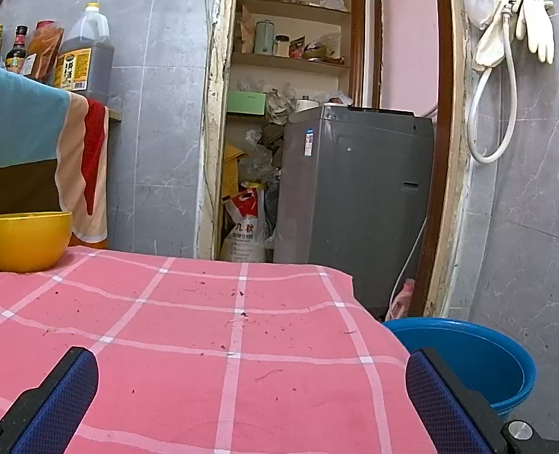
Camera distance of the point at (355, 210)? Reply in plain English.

The distance between the camera and the point at (355, 210) comes out to 1334 mm.

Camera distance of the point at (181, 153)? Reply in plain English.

The distance between the camera and the point at (181, 153) comes out to 850 mm.

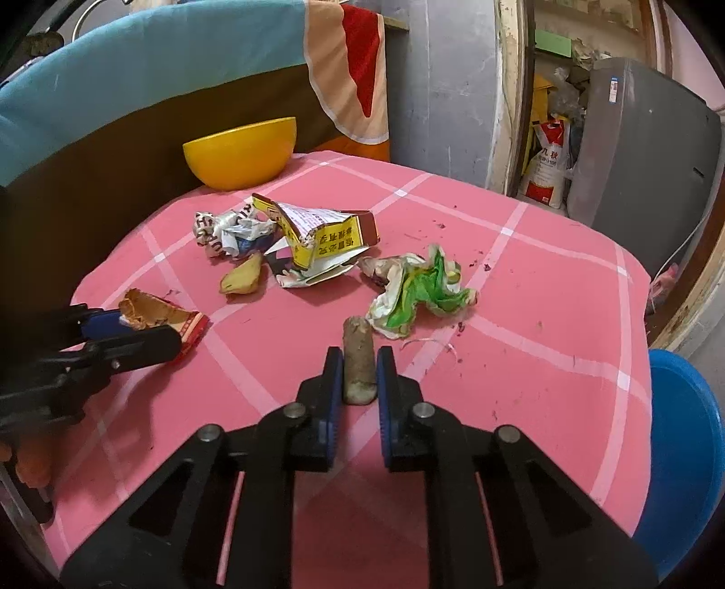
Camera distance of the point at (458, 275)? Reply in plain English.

The distance between the camera and the point at (458, 275) comes out to 135 mm.

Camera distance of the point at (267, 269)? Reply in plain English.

The distance between the camera and the point at (267, 269) comes out to 181 mm.

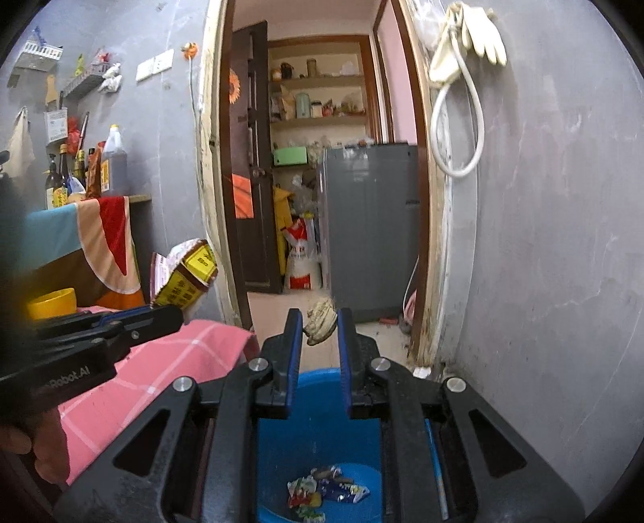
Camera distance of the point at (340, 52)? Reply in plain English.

The distance between the camera and the point at (340, 52) comes out to 1616 mm.

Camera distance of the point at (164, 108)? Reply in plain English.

The distance between the camera and the point at (164, 108) comes out to 598 mm.

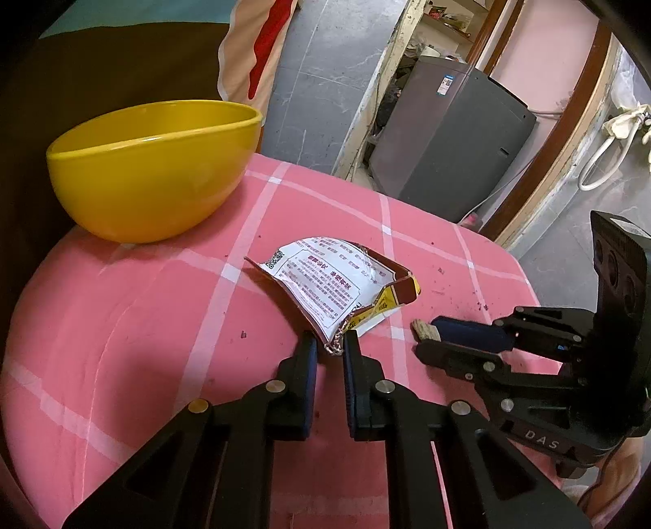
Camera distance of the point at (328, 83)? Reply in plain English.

The distance between the camera and the point at (328, 83) comes out to 433 mm.

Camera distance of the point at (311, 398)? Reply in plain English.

The distance between the camera and the point at (311, 398) comes out to 78 mm.

